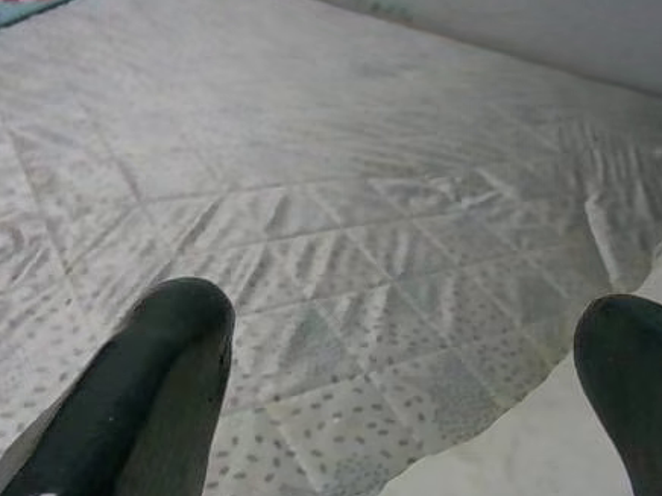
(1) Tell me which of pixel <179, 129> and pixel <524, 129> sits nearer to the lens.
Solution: Pixel <179, 129>
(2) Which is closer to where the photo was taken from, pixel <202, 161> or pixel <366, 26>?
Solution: Pixel <202, 161>
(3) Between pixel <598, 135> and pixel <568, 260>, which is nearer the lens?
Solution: Pixel <568, 260>
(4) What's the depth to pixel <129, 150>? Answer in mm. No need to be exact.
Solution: 771mm
